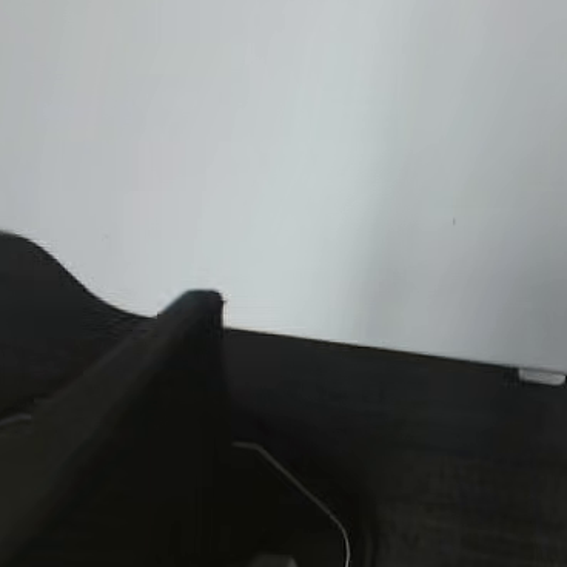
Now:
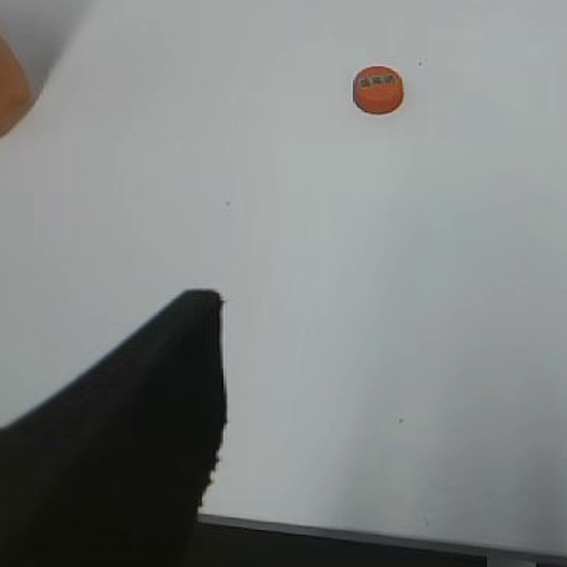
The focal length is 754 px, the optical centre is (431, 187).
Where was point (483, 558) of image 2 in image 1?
[540, 370]
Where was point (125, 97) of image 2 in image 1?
out of view
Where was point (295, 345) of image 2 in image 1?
[333, 140]
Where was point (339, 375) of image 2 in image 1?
[385, 176]
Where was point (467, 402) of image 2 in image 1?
[532, 212]
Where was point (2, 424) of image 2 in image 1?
[13, 222]
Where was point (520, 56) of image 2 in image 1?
out of view
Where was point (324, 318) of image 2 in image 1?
[366, 107]
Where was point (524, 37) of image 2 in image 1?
out of view
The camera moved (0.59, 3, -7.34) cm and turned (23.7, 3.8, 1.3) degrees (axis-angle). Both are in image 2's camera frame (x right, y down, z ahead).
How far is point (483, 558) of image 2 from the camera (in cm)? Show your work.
Same point in image 1: (540, 370)
Lens distortion: small
Without the rotation = (540, 370) rotated by (-23.7, -3.8, -1.3) degrees = (516, 756)
Disparity in y = 756 - 558 = 198 px
Pixels from centre = 756 - 187 = 569 px
Depth = (focal length * move down - pixels from centre * move ahead) / disparity = (754 * 3 - 569 * (-7.34)) / 198 = (2262 - (-4176.46)) / 198 = 6438.46 / 198 = 32.5 cm
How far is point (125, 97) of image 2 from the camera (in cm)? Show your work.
Same point in image 1: out of view, so can't triangulate
Depth ~ 43.2 cm
